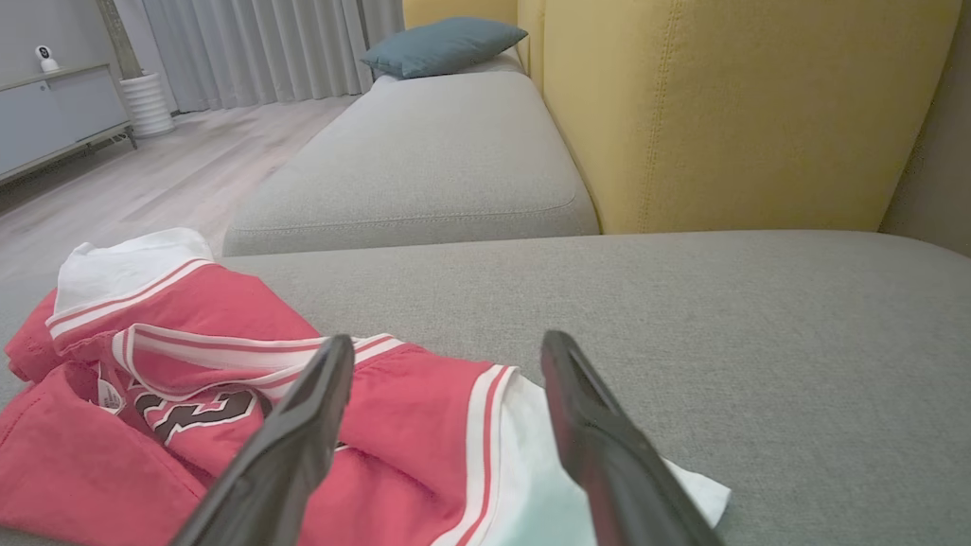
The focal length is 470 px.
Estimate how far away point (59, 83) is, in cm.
232.4
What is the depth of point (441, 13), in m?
2.53
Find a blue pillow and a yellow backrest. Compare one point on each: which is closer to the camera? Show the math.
Blue pillow: pixel (446, 46), depth ≈ 156.6 cm
Yellow backrest: pixel (740, 48), depth ≈ 44.3 cm
Compare the depths: 44.3 < 156.6
Answer: yellow backrest
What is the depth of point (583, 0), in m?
0.78
